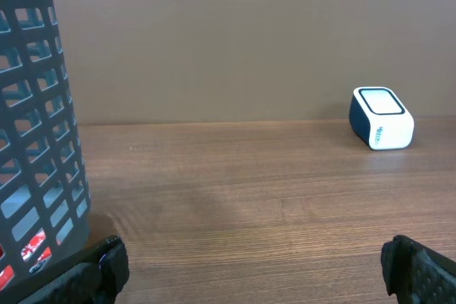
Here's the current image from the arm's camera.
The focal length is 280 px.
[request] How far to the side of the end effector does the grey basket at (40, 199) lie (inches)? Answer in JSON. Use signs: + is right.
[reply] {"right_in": -7.0}
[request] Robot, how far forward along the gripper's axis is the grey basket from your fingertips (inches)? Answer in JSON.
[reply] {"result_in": 4.4}
